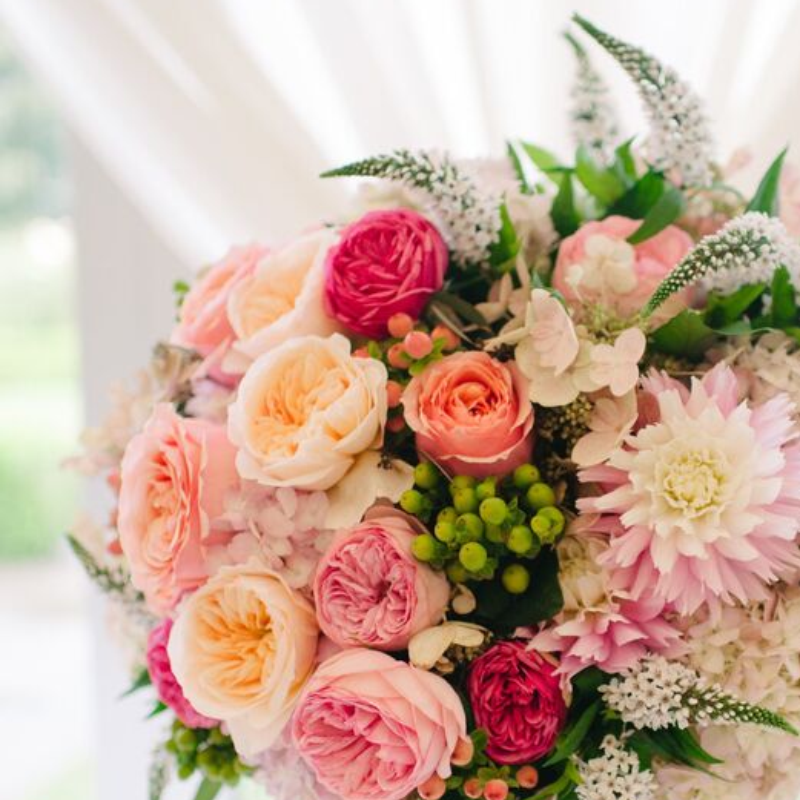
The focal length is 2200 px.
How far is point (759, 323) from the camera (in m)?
0.907
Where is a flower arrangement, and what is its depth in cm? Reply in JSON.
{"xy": [558, 510], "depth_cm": 88.3}
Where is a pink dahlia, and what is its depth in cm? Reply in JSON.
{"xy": [707, 495], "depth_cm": 84.9}
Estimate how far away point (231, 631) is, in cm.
88.0
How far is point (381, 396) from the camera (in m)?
0.877
